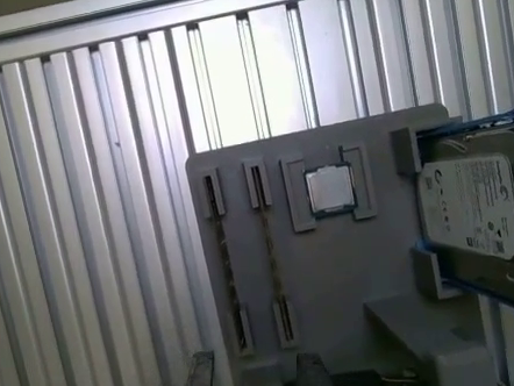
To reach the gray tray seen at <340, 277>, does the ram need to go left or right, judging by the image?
right
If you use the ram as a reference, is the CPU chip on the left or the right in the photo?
right
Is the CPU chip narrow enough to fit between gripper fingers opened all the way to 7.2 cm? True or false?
True
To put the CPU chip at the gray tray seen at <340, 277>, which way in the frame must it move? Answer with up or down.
down
